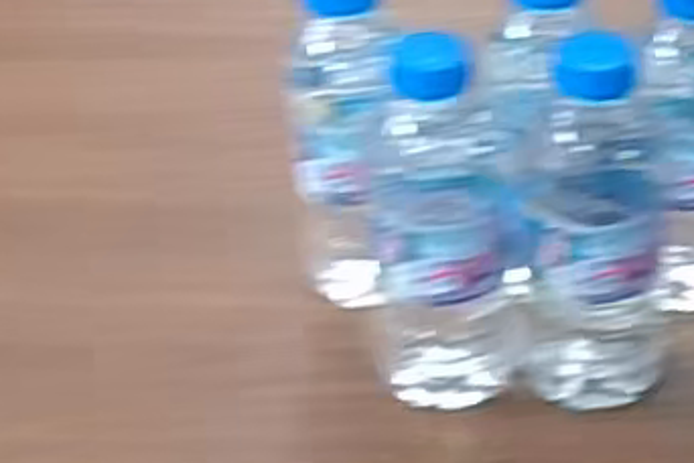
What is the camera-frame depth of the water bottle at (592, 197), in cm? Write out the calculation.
Edges: (587, 30), (600, 409)
Actual size parallel to the image plane ≈ 15.6 cm
Apparent size = √((600 - 587)² + (409 - 30)²) = 379 px
Focal length ≈ 1230 px
Distance = focal length · actual size / apparent size = 1230 · 15.6 / 379 = 50.6 cm
